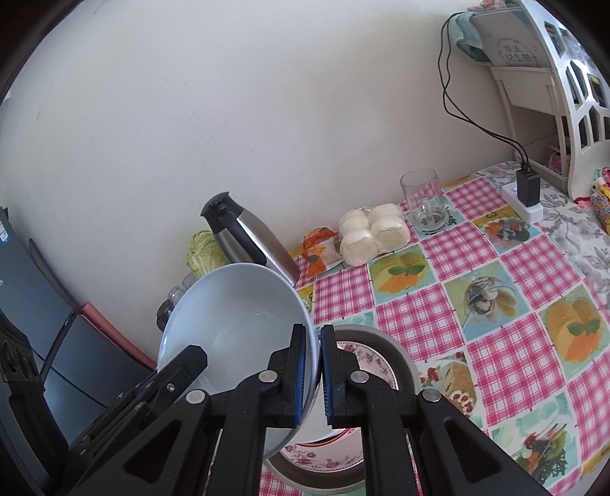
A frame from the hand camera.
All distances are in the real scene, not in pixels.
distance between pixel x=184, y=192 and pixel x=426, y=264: 0.667m
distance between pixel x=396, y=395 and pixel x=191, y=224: 0.763m
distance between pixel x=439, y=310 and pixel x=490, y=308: 0.085m
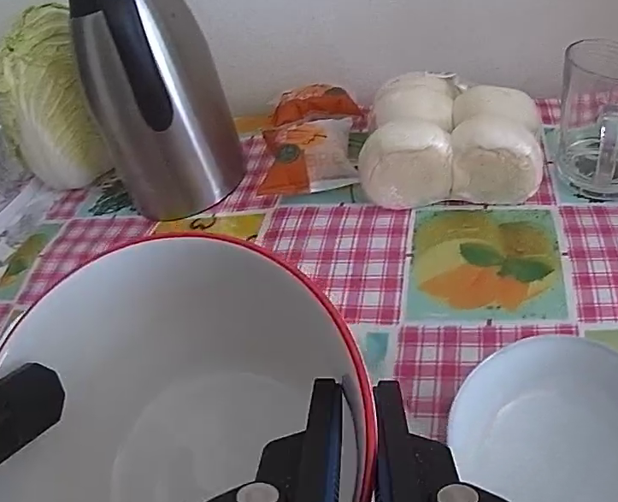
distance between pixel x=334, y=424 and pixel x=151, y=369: 0.083m
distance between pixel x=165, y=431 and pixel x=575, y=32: 0.549m
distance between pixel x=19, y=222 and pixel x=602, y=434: 0.621m
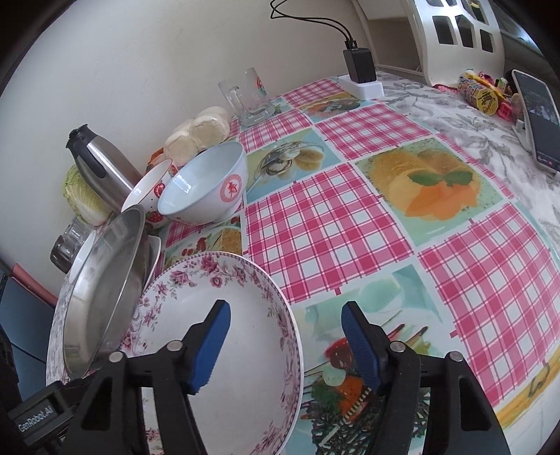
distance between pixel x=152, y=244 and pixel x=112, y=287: 0.090m
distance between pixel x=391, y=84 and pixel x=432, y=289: 0.425m
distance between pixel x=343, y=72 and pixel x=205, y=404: 0.748m
